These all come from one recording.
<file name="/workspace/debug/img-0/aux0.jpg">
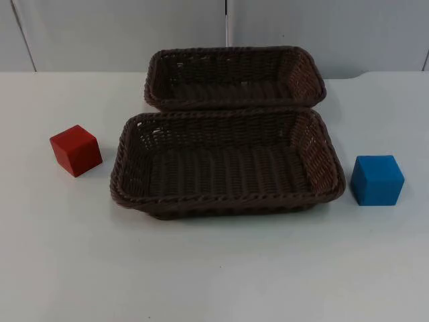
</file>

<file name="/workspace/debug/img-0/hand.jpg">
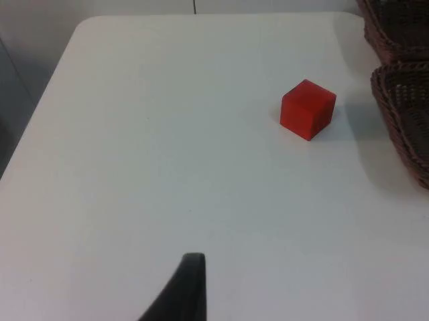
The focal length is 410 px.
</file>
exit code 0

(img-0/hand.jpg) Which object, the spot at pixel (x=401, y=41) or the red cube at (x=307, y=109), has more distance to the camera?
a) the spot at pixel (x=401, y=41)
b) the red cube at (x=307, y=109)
a) the spot at pixel (x=401, y=41)
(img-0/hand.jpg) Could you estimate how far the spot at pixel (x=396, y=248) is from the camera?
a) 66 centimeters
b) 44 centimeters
b) 44 centimeters
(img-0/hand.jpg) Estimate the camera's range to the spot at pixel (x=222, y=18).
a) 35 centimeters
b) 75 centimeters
b) 75 centimeters
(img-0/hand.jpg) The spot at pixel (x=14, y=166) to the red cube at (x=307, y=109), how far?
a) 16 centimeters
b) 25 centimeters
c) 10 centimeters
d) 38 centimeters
d) 38 centimeters
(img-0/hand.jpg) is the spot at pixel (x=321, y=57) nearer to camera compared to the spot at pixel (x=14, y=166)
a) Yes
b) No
b) No
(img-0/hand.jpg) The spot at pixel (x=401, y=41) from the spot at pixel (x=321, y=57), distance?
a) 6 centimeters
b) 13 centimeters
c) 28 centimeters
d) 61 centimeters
b) 13 centimeters
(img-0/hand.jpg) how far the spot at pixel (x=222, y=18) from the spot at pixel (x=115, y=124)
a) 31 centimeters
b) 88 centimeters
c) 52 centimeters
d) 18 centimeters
a) 31 centimeters
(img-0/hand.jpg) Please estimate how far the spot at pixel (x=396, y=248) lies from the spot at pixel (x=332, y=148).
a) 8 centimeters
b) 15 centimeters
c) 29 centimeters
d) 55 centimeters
b) 15 centimeters
